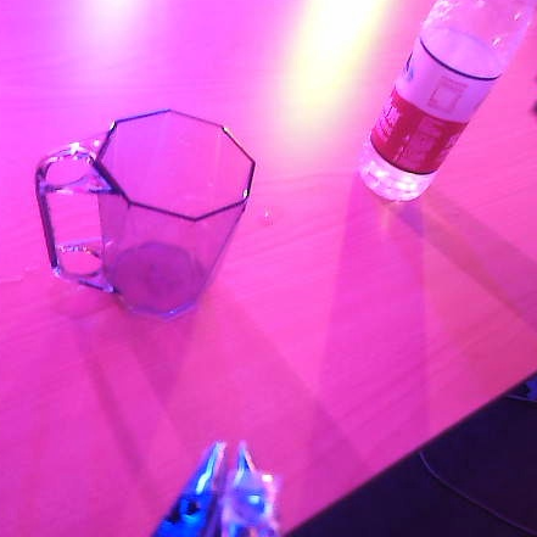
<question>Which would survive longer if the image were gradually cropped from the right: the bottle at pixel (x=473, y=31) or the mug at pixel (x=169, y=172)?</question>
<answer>the mug</answer>
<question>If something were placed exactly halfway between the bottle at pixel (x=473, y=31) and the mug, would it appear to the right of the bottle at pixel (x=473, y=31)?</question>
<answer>no</answer>
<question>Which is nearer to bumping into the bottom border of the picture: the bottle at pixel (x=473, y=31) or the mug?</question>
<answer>the mug</answer>
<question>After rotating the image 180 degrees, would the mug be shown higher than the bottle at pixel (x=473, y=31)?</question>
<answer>yes</answer>
